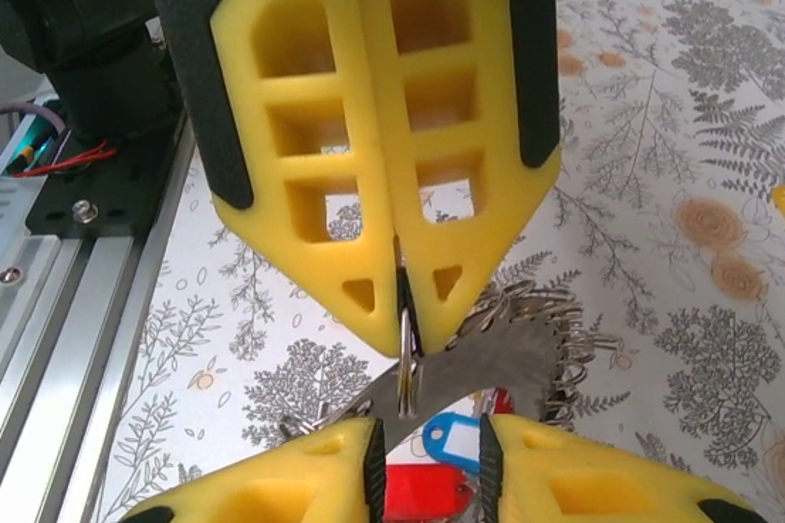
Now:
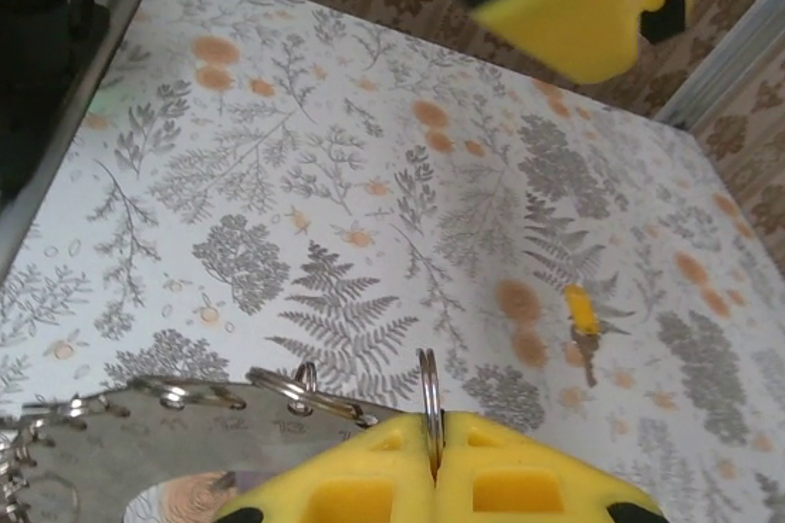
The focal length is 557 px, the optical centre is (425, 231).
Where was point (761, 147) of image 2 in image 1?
out of view
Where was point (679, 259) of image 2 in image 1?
out of view
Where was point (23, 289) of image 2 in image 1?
[162, 326]
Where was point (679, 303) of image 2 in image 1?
out of view
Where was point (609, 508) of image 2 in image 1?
on the gripper
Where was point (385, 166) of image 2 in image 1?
hidden
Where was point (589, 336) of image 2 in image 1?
out of view
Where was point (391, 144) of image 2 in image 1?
hidden
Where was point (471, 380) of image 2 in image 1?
[666, 332]
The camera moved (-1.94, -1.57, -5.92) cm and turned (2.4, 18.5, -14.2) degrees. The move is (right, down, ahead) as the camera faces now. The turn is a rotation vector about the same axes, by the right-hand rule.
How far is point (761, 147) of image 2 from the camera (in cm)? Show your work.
Same point in image 1: out of view, so can't triangulate
Estimated depth ≈ 73.6 cm
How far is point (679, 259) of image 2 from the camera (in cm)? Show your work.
Same point in image 1: out of view, so can't triangulate
Estimated depth ≈ 56.0 cm
